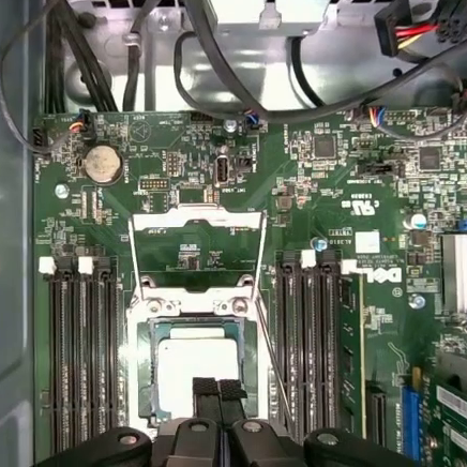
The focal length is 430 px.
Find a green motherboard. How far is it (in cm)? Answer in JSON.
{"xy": [339, 215], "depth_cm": 23.3}
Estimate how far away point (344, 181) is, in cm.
23.4
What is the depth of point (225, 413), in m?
0.133
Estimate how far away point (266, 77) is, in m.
0.250
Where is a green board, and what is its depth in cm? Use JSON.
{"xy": [331, 180], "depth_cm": 23.4}
